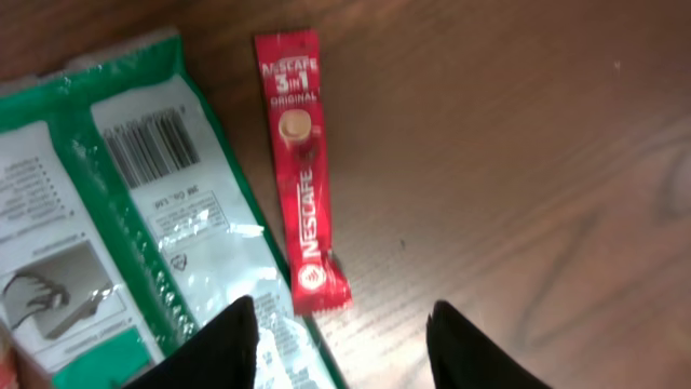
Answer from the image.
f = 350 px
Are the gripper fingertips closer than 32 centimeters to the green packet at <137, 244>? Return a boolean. true
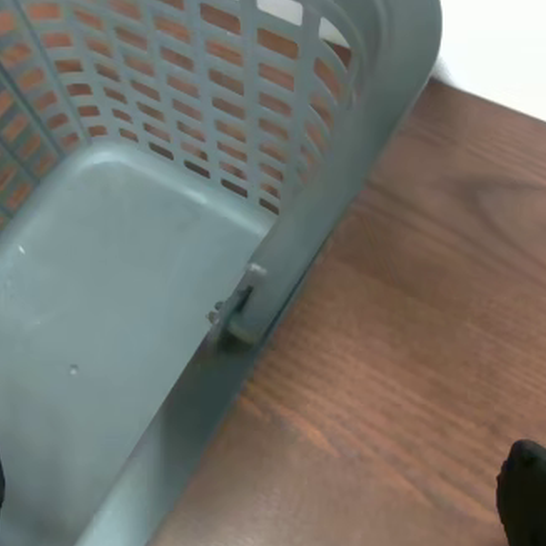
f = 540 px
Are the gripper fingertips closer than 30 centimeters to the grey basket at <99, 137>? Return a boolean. false
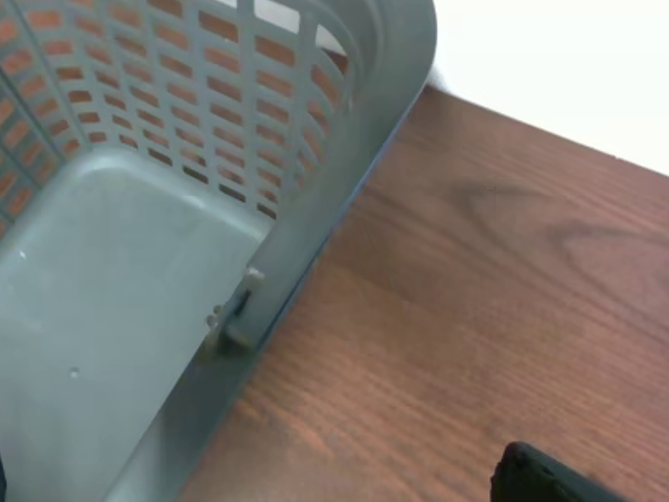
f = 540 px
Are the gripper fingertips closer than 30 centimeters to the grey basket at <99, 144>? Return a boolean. false
